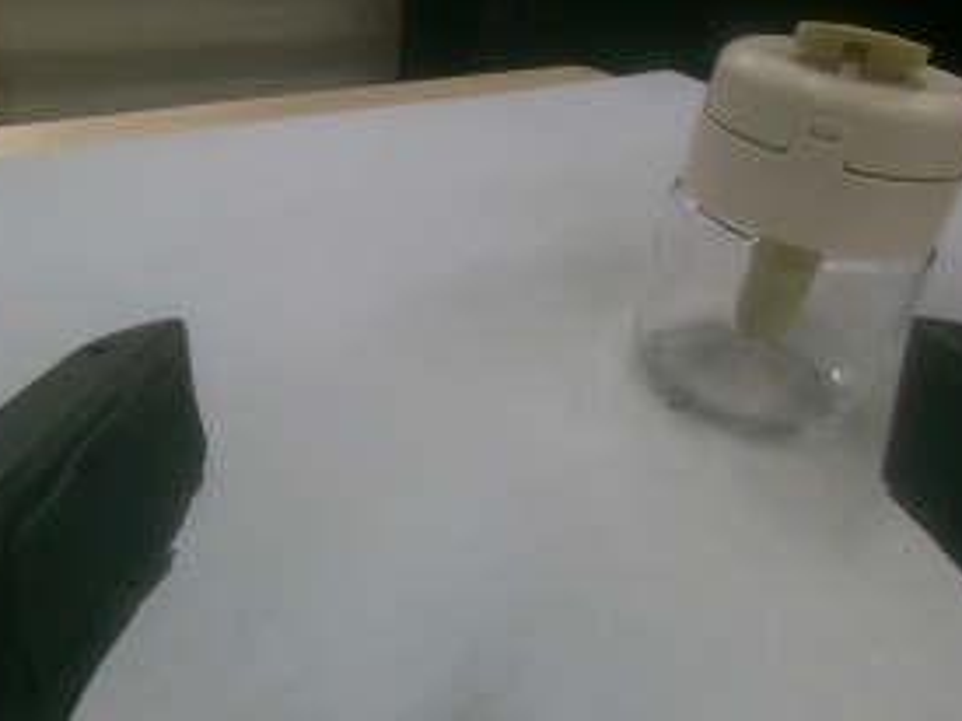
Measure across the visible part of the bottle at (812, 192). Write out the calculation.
Actual size: about 12.8 cm
Edge pixels: (723, 420), (875, 33)
Size in pixels = sqrt((875 - 723)^2 + (420 - 33)^2) = 416 px
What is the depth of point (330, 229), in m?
0.345
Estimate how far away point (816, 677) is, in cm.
17.6
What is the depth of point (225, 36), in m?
1.611
